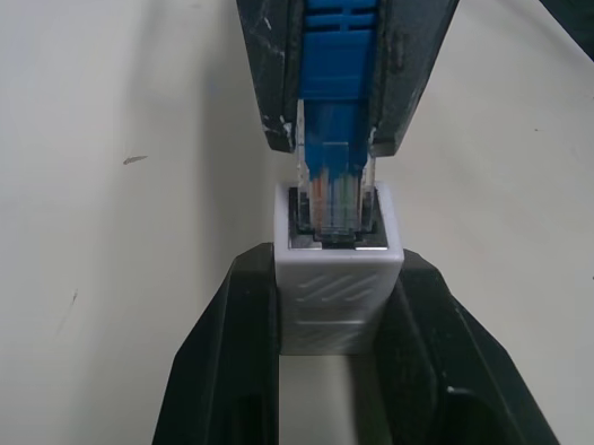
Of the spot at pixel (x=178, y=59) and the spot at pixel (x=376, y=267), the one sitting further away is the spot at pixel (x=178, y=59).
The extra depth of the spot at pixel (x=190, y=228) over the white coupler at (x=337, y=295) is 1.4 inches.
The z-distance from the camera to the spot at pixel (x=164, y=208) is 4.6 inches.
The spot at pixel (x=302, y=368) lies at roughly 3.5 inches from the camera.
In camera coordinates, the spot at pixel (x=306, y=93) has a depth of 2.6 inches.
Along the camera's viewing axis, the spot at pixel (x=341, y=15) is 2.4 inches out.
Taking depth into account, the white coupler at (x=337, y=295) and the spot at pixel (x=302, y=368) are 0.8 inches apart.
